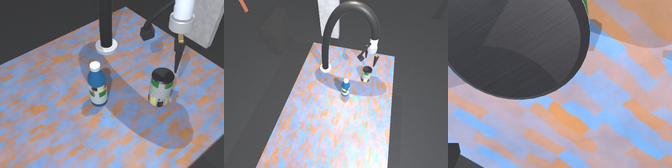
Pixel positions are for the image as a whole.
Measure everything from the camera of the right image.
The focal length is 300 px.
Which is farther away in this picture, the can at pixel (x=514, y=20) or the surface at (x=525, y=109)? Answer in JSON. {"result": "surface at (x=525, y=109)"}
How much farther away does the surface at (x=640, y=164) sit than the surface at (x=655, y=104) in centimeters? Answer in JSON. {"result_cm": 4.5}
Pick the farther one: the surface at (x=537, y=150) or the surface at (x=584, y=55). Answer in JSON. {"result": "surface at (x=537, y=150)"}
please estimate depth for the surface at (x=466, y=23)
Report lengths in centimeters. Answer in JSON. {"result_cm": 12.0}
depth of the surface at (x=563, y=130)
Report lengths in centimeters. Answer in JSON. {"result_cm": 30.9}
Say how far the can at pixel (x=514, y=20) is from the surface at (x=525, y=109). Report lengths in centimeters. Answer in JSON. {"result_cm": 18.6}
